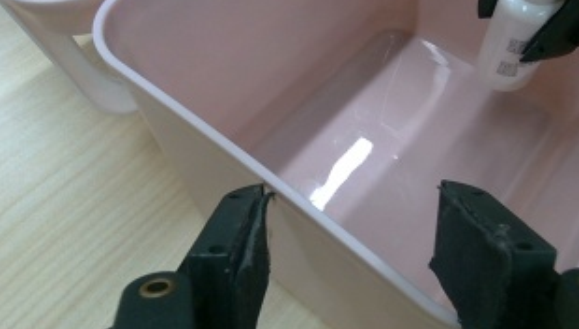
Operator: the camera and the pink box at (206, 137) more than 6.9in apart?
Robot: nope
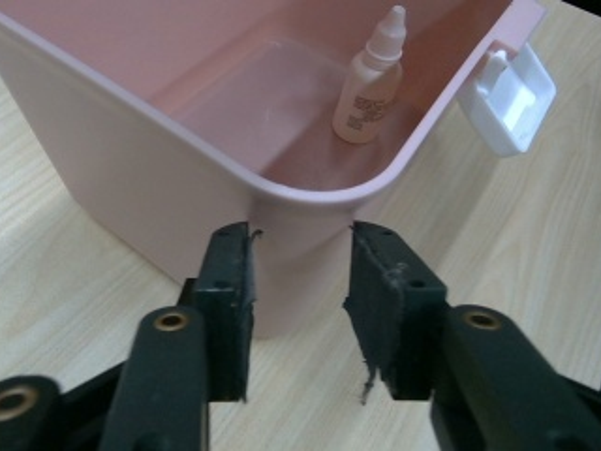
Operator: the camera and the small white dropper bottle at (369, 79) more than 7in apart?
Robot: yep
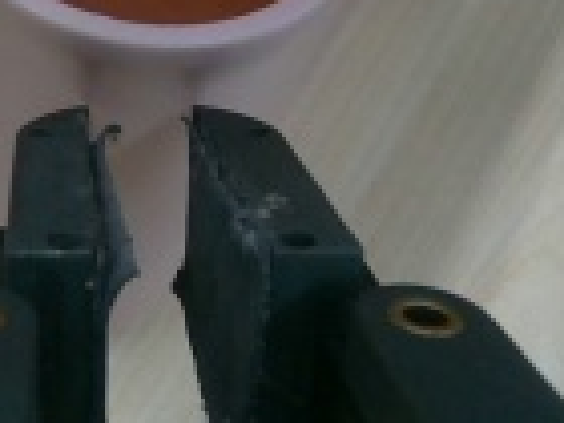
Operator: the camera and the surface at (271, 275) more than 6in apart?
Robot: nope
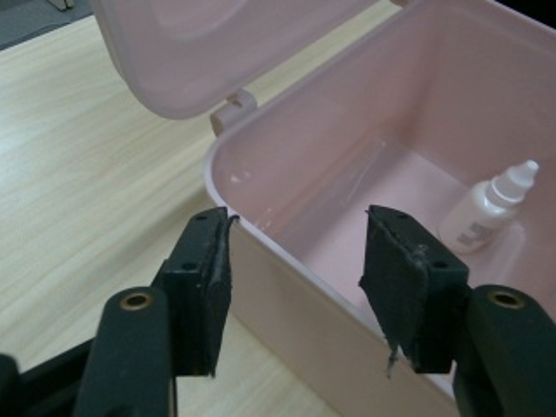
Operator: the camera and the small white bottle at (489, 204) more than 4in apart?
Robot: yep
